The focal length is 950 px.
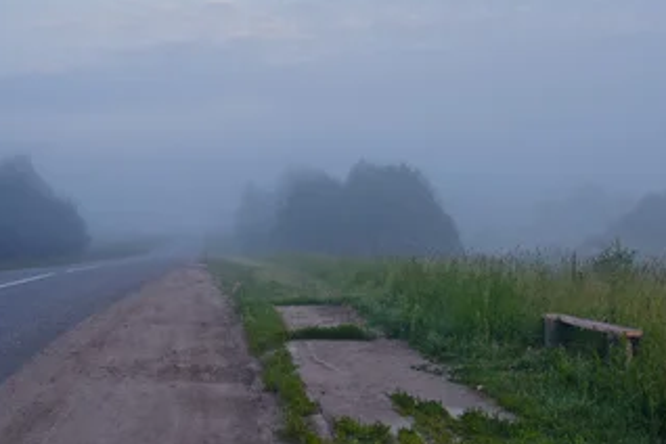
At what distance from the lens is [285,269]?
39.7 m

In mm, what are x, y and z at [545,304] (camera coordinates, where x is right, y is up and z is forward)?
(2867, -1124, 12688)

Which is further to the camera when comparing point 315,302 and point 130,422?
point 315,302

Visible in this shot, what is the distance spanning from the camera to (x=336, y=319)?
16277mm

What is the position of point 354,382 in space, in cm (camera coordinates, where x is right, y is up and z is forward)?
(25, -170, 1029)

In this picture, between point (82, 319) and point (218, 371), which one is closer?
point (218, 371)

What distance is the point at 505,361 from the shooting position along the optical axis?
10.6 metres

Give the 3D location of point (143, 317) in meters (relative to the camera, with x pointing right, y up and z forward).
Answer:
(-3.39, -1.71, 17.96)

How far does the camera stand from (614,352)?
361 inches

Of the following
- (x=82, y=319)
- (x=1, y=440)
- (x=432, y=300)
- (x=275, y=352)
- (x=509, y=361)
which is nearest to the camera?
(x=1, y=440)

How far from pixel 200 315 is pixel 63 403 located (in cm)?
847

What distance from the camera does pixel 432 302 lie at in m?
14.7

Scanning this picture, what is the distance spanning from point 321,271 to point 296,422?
25.1 meters

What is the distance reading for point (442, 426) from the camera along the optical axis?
315 inches

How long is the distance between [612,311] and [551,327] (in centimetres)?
88

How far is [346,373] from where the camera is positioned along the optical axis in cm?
1084

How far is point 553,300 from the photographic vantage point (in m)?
12.8

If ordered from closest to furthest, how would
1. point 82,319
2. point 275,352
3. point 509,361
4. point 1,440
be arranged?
point 1,440, point 509,361, point 275,352, point 82,319

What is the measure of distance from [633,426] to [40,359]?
847cm

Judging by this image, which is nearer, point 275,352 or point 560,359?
point 560,359

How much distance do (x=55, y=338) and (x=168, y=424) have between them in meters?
7.11

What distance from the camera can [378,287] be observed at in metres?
20.1

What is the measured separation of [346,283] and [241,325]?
8007mm
